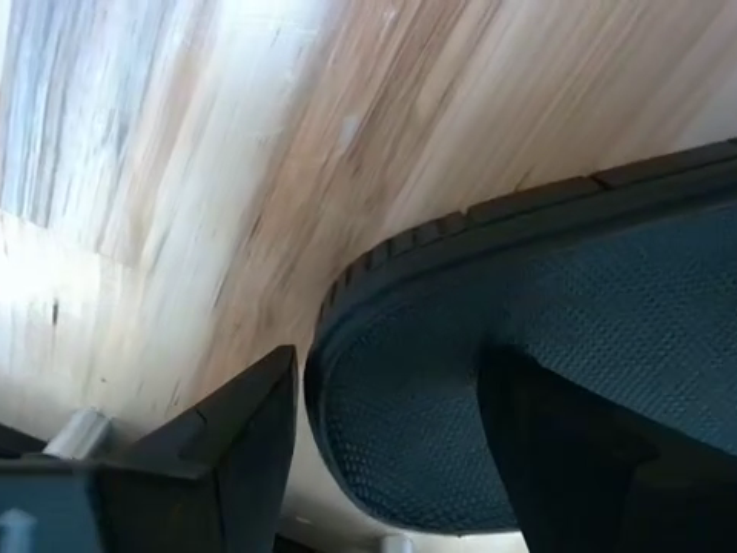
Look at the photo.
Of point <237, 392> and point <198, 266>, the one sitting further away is point <198, 266>.
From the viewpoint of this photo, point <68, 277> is 12.3 cm away.
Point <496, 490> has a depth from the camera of 12.3 cm.
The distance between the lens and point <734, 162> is 9.3 cm.
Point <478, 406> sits 10.5 cm from the camera.
